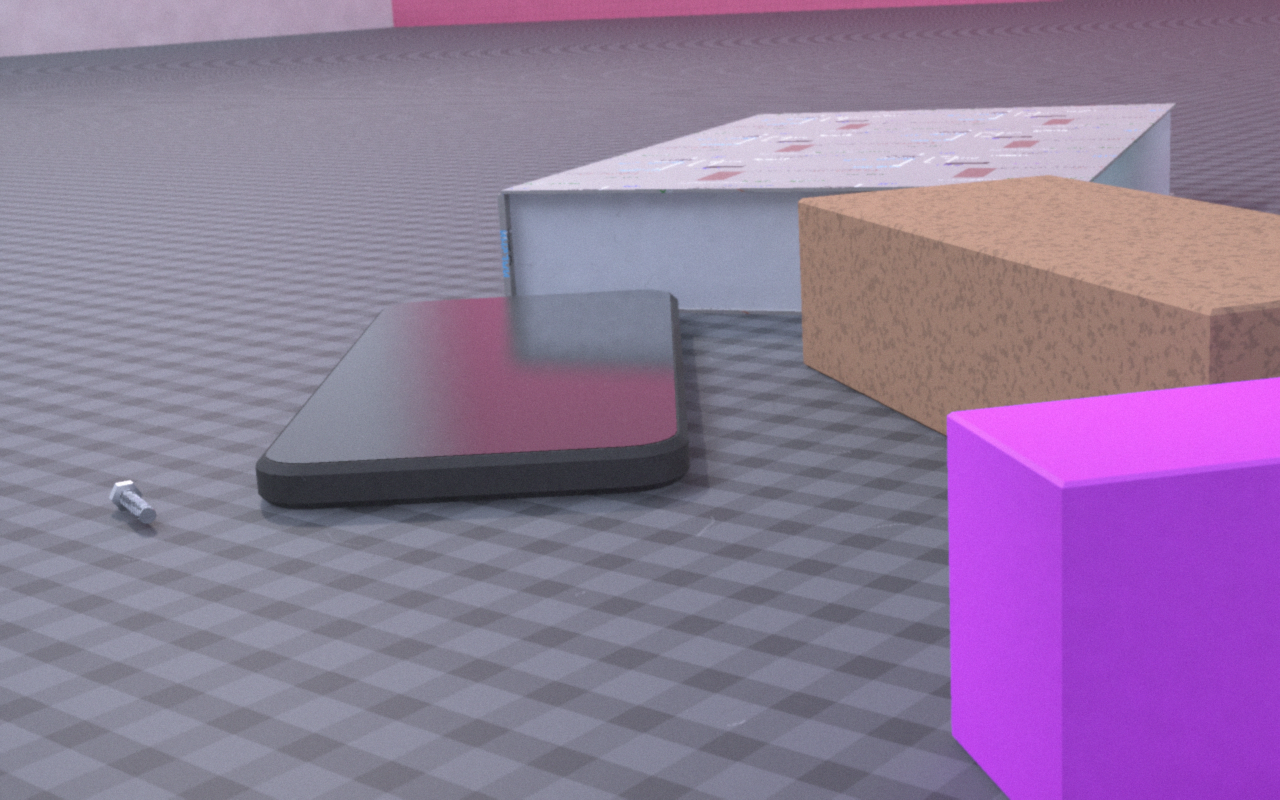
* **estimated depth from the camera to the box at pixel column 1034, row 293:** 0.283 meters
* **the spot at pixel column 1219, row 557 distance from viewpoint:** 0.165 meters
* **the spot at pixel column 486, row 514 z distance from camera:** 0.292 meters
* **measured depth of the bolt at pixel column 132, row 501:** 0.299 meters
